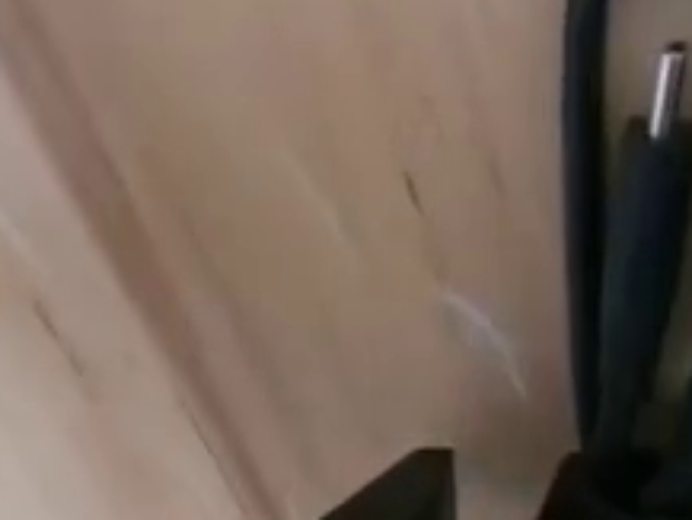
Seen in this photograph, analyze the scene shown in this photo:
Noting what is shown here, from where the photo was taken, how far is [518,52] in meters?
0.094

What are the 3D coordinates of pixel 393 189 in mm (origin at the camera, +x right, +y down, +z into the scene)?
(5, -7, 102)

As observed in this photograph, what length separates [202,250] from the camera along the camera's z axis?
10.9 centimetres

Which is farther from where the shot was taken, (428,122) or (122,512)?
(122,512)

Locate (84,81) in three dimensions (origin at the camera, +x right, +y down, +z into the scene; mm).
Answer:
(-24, -17, 105)

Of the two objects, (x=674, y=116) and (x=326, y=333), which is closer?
(x=674, y=116)

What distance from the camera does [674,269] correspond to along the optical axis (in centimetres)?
9.4

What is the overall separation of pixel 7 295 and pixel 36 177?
0.014 meters

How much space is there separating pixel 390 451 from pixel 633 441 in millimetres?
27

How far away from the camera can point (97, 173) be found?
0.357 ft

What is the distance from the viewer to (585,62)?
0.295 ft

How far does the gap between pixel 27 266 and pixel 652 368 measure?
0.065 metres

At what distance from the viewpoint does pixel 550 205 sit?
9.8 cm

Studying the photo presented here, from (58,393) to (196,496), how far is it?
0.019 m

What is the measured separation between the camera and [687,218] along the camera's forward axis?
92 millimetres

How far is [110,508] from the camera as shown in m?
0.126

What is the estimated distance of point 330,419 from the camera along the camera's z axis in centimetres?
11.4

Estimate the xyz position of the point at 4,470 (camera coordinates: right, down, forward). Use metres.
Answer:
(-0.038, 0.024, 0.127)

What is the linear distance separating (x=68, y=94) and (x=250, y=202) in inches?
0.77
